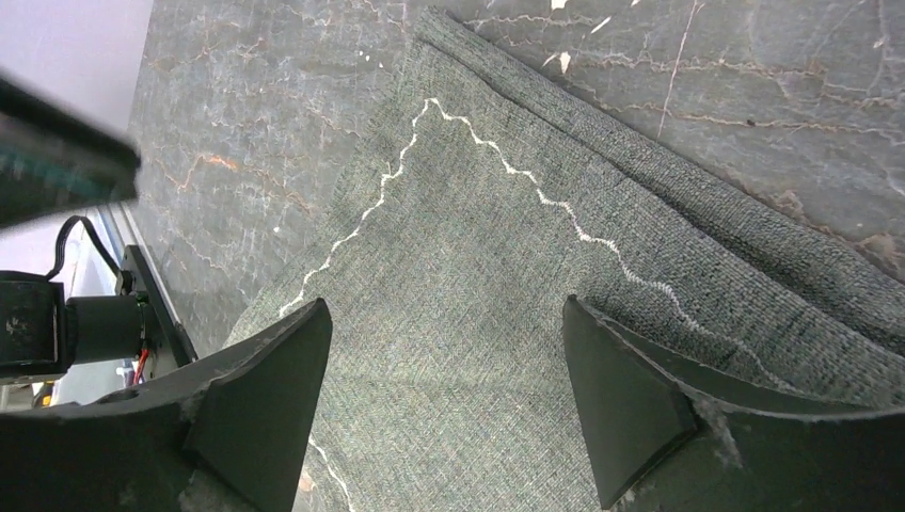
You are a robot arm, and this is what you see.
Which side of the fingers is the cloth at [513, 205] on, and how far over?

27 millimetres to the right

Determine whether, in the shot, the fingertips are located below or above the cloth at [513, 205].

below

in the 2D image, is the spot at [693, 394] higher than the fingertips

no

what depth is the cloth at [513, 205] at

188 millimetres

